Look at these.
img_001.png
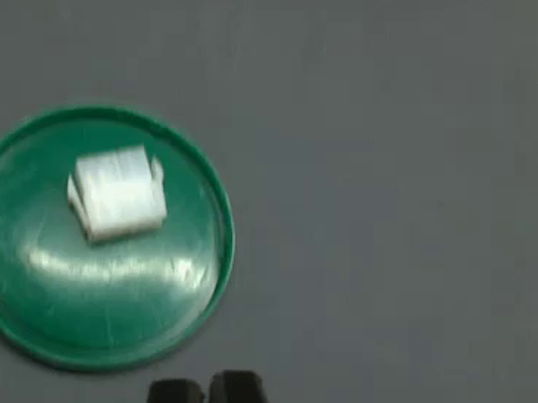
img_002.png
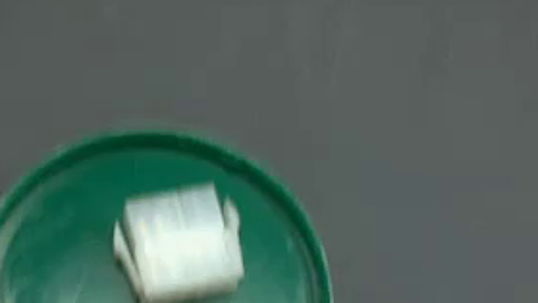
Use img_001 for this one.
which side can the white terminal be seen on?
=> Left
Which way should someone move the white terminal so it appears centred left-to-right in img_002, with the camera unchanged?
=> Right
